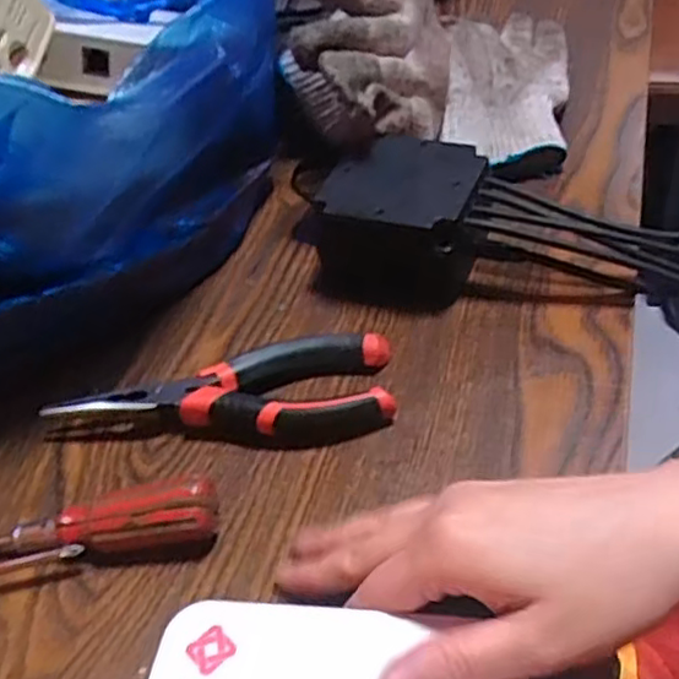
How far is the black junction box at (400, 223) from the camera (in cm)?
40.6
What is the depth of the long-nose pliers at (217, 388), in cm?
36.1
